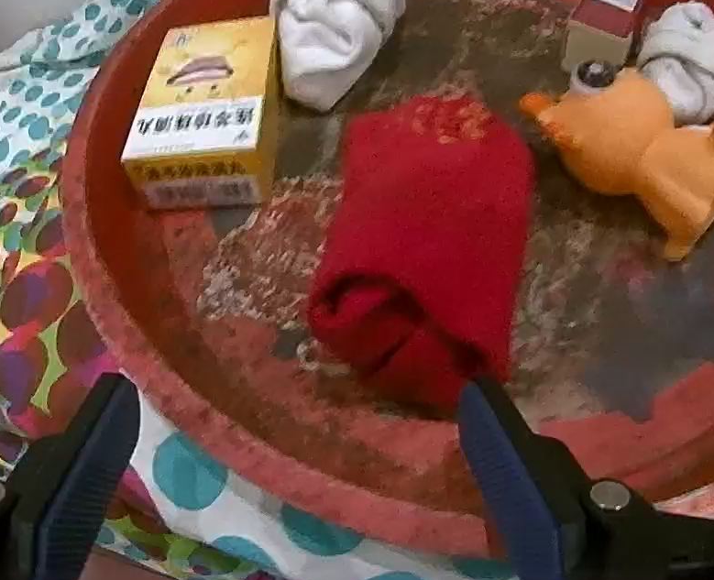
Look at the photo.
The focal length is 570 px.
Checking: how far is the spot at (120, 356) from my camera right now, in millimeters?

130 millimeters.

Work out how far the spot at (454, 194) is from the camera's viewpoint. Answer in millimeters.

140 millimeters.

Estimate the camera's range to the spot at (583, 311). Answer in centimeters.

17.1 centimeters.

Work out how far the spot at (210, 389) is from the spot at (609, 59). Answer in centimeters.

20.4 centimeters.

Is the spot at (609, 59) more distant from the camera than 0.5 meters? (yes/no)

No.

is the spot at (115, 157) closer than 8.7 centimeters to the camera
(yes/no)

No.

